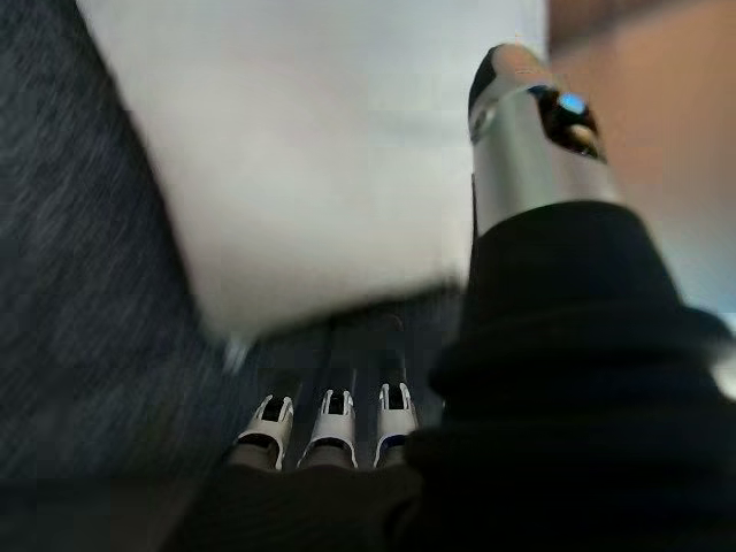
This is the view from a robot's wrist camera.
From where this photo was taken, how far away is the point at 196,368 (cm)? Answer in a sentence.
The point at 196,368 has a depth from the camera of 27.6 centimetres.
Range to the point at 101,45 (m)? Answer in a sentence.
The point at 101,45 sits 0.242 metres from the camera.
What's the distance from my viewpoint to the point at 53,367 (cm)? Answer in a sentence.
The point at 53,367 appears at a camera distance of 20.5 centimetres.
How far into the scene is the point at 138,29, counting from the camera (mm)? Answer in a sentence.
The camera sees the point at 138,29 at a depth of 250 millimetres.
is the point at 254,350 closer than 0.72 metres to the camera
yes
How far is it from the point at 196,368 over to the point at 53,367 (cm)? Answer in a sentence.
The actual distance between the point at 196,368 and the point at 53,367 is close to 8.8 centimetres.
